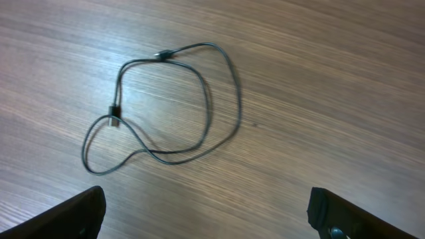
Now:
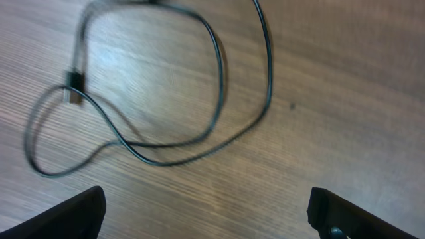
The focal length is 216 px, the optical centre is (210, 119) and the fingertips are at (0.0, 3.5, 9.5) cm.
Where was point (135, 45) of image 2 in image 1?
[152, 88]
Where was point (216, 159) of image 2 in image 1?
[205, 161]
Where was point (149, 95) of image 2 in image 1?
[161, 119]
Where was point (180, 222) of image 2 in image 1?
[183, 204]
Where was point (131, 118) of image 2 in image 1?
[151, 135]
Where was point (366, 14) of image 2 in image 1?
[299, 66]
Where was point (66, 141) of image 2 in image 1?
[108, 151]
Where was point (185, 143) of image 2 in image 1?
[185, 150]
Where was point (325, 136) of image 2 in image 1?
[277, 144]
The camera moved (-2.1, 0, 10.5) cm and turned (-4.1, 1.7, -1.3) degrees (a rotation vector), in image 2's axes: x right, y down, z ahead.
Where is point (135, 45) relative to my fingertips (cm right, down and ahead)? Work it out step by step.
Match in image 1: (152, 88)
Lens distortion: small
Corrected for the turn = (152, 88) rotated by (4.1, -1.7, 1.3) degrees = (145, 70)
Shift in y = 70 - 45 = 25 px
Pixels from centre = 70 - 119 = -49 px
Depth = (focal length * move down - pixels from centre * move ahead) / shift = (216 * 0 - (-49) * 10.5) / 25 = (0 - (-514.5)) / 25 = 514.5 / 25 = 20.6 cm
Right of the camera = (x - centre x) * depth / focal length = (135 - 210) * 20.6 / 216 = -7.2 cm
Down from the camera = (y - centre y) * depth / focal length = (45 - 119) * 20.6 / 216 = -7.1 cm
Offset = (right, down, depth) - fingertips = (-7.2, -7.1, 20.6) - (0.0, 3.5, 9.5) = (-7.2, -10.6, 11.1) cm
If I closed now, would that point be between the fingertips? no
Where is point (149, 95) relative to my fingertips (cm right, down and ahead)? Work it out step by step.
Match in image 1: (161, 119)
Lens distortion: small
Corrected for the turn = (161, 119) rotated by (4.1, -1.7, 1.3) degrees = (154, 102)
Shift in y = 102 - 95 = 7 px, too small to triangulate
Depth ~ 19.8 cm
Right of the camera = (x - centre x) * depth / focal length = (149 - 210) * 19.8 / 216 = -5.6 cm
Down from the camera = (y - centre y) * depth / focal length = (95 - 119) * 19.8 / 216 = -2.2 cm
Offset = (right, down, depth) - fingertips = (-5.6, -2.2, 19.8) - (0.0, 3.5, 9.5) = (-5.6, -5.7, 10.3) cm
If I closed now, would that point be between the fingertips? no
